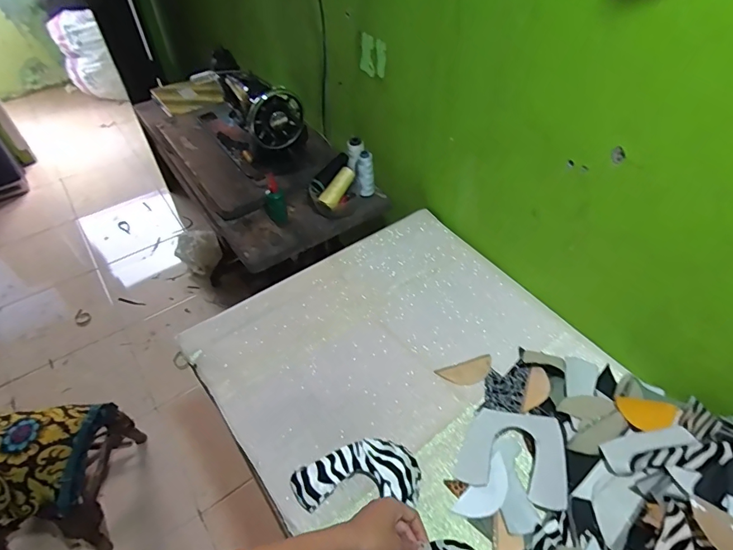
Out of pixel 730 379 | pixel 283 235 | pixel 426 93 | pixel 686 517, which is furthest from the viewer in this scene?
pixel 283 235

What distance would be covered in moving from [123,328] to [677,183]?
5.961 ft

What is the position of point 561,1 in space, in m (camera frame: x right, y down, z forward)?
(0.254, -0.355, 0.574)

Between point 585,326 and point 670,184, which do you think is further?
point 585,326

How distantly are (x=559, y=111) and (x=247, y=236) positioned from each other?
0.68 m

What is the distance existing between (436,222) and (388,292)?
0.724 feet

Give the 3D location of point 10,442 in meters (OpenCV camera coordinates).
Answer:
(-0.833, 0.393, 1.035)

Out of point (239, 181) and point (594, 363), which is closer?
point (594, 363)

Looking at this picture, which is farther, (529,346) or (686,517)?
(529,346)

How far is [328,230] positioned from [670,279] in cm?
67.2

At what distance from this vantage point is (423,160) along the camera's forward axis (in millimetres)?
985

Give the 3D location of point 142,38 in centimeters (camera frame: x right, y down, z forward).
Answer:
(-114.8, -121.1, 226.0)

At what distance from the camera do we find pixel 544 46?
24.52 inches

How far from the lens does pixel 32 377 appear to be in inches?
60.67

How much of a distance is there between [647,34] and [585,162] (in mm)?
182

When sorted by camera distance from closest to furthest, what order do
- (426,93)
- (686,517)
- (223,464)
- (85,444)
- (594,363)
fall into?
(686,517) → (594,363) → (426,93) → (85,444) → (223,464)

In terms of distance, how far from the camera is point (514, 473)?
2.146ft

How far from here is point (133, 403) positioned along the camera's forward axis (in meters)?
1.51

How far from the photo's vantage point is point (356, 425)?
2.325 feet

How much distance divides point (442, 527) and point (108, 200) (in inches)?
87.19

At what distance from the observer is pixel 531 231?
820mm

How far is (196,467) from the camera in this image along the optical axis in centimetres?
135.9

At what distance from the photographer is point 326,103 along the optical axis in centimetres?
119.6
